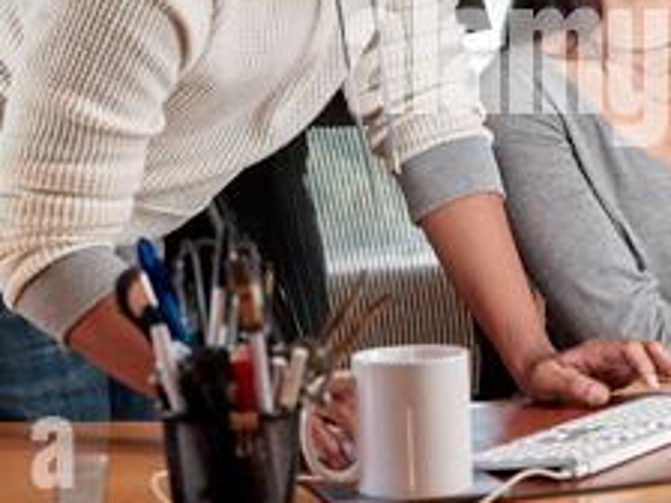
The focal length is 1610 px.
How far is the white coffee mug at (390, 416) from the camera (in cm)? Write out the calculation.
Edges: (300, 427), (472, 426)
Physical span ~ 9.5 cm
Apparent span = sqrt((472 - 300)**2 + (427 - 426)**2) = 172 px
Distance = focal length * physical span / apparent span = 1610 * 9.5 / 172 = 88.9 cm
